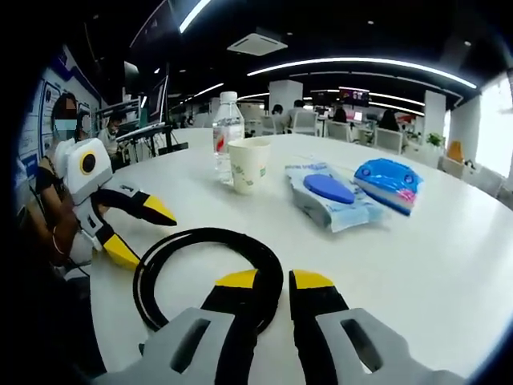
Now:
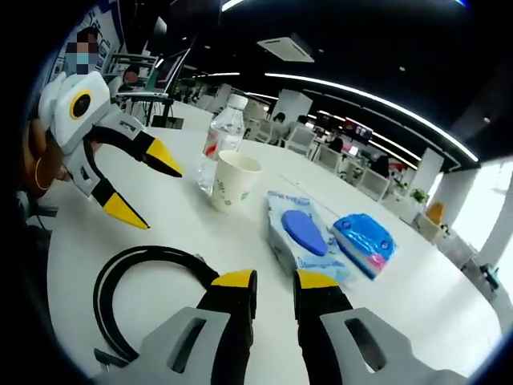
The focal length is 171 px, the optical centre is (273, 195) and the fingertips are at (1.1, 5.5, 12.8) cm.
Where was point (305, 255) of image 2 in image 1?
[334, 204]
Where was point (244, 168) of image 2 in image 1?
[254, 145]
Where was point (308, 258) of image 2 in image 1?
[337, 206]
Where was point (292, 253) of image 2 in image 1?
[322, 204]
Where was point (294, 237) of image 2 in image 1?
[320, 193]
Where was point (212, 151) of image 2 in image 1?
[222, 145]
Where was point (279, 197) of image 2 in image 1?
[296, 168]
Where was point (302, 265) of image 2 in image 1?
[333, 211]
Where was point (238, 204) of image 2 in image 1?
[259, 181]
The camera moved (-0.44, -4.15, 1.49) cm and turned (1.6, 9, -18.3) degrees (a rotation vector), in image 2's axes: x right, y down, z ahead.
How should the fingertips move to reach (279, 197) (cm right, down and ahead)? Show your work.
In image 1: (296, 168)
Lens distortion: small
Without the rotation = (296, 168) rotated by (-1.6, -9, 18.3) degrees = (276, 177)
Shift in y = 177 - 197 = -20 px
Pixels from centre = 177 - 195 = -18 px
Depth = (focal length × move down - pixels from centre × move ahead) / shift = (171 × (-4.15) - (-18) × 1.49) / (-20) = (-709.65 - (-26.82)) / (-20) = -682.83 / (-20) = 34.1 cm
Right of the camera = (x - centre x) × depth / focal length = (279 - 273) × 34.1 / 171 = 1.2 cm
Down from the camera = (y - centre y) × depth / focal length = (197 - 195) × 34.1 / 171 = 0.4 cm
Offset = (right, down, depth) - fingertips = (1.2, 0.4, 34.1) - (1.1, 5.5, 12.8) = (0.1, -5.1, 21.3) cm
Would the fingertips close on that exact spot? no
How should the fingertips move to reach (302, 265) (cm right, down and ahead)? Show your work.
In image 1: (333, 211)
Lens distortion: too large to triangulate
Depth by eye ≈ 18.4 cm
Right of the camera ≈ 3.4 cm
Down from the camera ≈ 8.1 cm
Offset = (right, down, depth) - fingertips = (3.4, 8.1, 18.4) - (1.1, 5.5, 12.8) = (2.3, 2.6, 5.6) cm
Would the fingertips close on that exact spot? no
